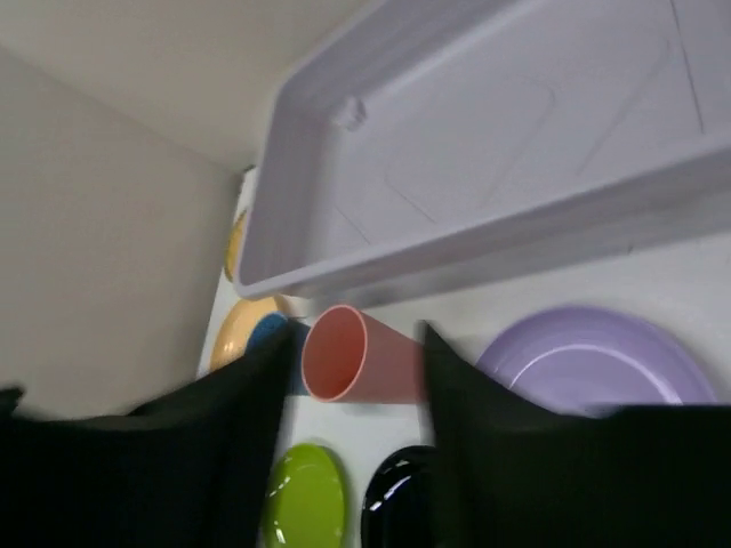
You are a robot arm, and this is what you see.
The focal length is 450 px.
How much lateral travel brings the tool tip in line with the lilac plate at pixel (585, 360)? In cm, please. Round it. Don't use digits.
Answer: Right: seventeen centimetres
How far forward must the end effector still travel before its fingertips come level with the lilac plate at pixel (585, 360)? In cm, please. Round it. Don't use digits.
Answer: Ten centimetres
